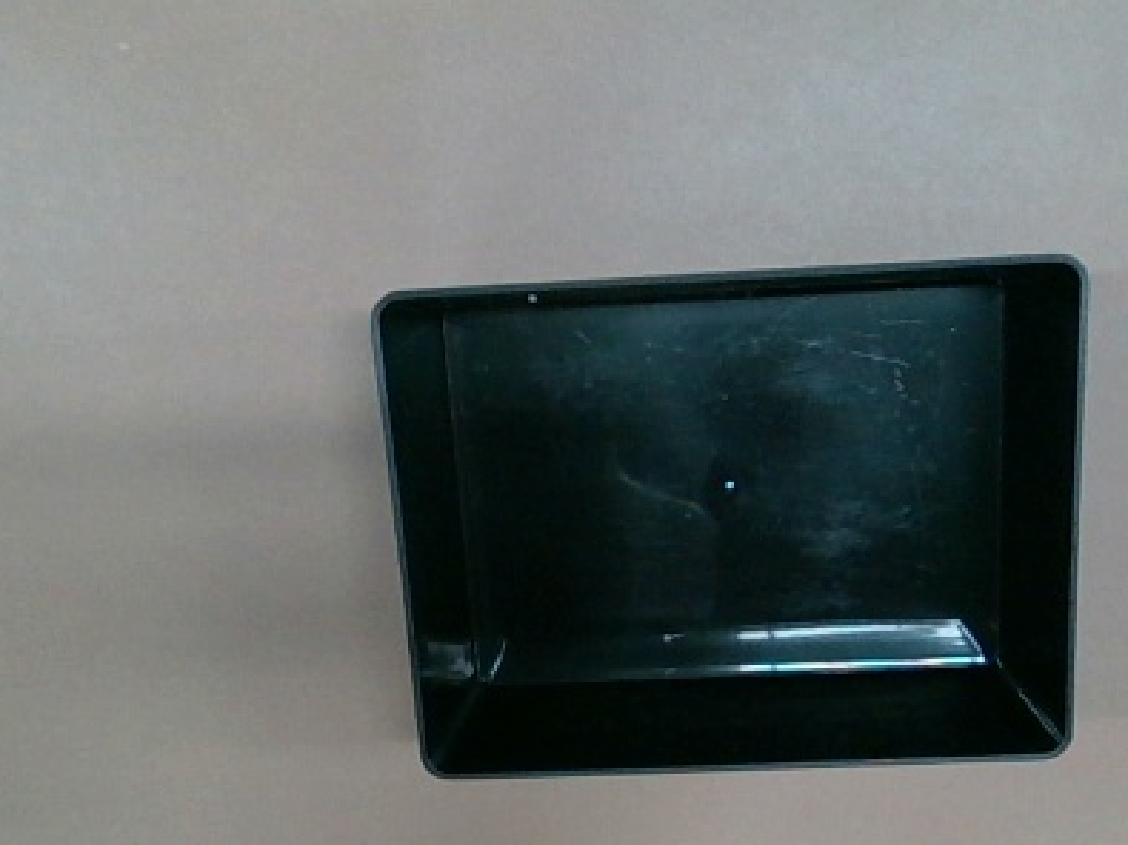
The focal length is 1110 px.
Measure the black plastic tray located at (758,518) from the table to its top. 3.4 in
